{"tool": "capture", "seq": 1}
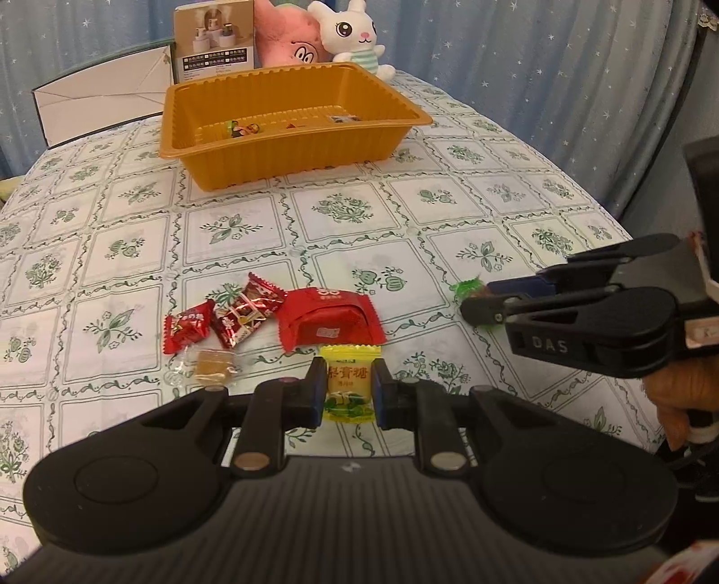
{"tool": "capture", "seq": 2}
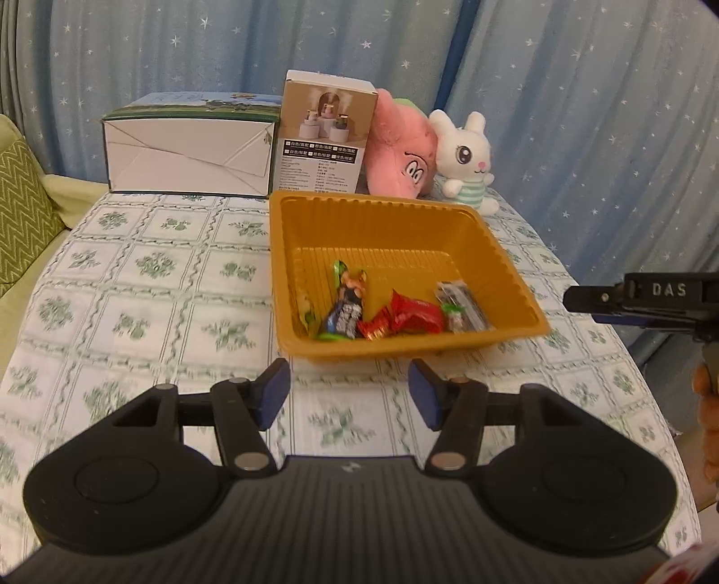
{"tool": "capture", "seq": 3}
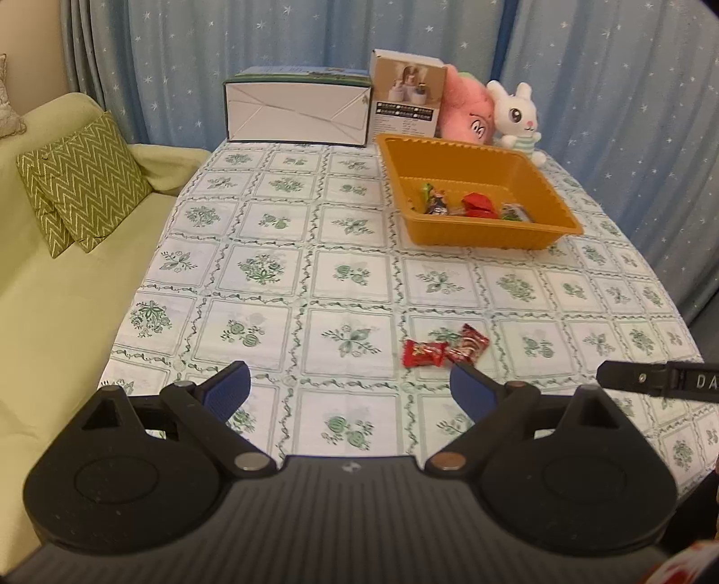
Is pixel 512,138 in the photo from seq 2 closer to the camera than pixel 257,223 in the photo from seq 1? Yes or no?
no

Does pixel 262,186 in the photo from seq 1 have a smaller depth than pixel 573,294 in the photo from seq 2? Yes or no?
no

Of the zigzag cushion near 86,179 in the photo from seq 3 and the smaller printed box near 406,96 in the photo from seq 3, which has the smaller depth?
the smaller printed box

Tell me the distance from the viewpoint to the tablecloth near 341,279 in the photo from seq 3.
roughly 14.2 inches

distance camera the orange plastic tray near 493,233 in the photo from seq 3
roughly 15.3 inches

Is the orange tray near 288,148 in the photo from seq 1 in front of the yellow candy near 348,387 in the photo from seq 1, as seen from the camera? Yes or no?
no

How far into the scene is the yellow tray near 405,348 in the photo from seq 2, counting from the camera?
roughly 9.9 inches

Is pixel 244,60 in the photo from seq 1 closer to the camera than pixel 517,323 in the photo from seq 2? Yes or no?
no

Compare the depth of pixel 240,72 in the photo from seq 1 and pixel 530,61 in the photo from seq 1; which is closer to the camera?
pixel 240,72 in the photo from seq 1

